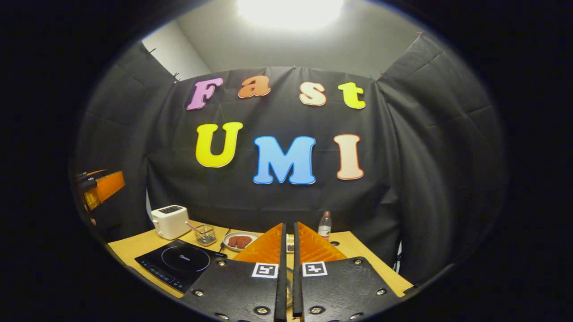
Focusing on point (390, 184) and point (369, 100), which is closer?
point (390, 184)

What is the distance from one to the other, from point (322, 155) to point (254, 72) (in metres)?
0.899

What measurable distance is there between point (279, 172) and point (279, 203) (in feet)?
0.658

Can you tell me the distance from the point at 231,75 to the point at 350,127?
1011 millimetres

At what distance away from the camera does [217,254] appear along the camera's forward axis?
422mm

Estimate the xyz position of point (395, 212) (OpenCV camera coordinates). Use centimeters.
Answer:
(64.4, 32.2, 63.0)

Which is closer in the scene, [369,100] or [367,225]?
[367,225]

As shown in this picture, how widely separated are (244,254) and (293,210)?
0.728 meters

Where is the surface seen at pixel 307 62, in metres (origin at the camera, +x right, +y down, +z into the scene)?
(0.346, -1.991, 1.855)

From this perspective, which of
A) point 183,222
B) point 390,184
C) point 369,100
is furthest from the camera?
point 369,100

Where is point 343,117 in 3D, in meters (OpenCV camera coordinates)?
(0.361, -0.342, 0.834)

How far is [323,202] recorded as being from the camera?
2.528 feet

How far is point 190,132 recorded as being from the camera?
811mm

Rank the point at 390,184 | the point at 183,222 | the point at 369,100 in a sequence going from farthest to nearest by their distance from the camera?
the point at 369,100
the point at 390,184
the point at 183,222

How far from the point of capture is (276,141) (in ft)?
2.671

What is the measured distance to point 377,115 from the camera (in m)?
0.820

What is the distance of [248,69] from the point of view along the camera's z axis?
0.888 m

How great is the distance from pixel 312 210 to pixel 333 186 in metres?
0.195

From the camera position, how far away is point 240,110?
83.3 cm

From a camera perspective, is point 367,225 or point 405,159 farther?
point 367,225

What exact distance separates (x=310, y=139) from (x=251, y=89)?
1.925ft

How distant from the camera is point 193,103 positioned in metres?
0.827

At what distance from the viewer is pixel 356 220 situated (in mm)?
746
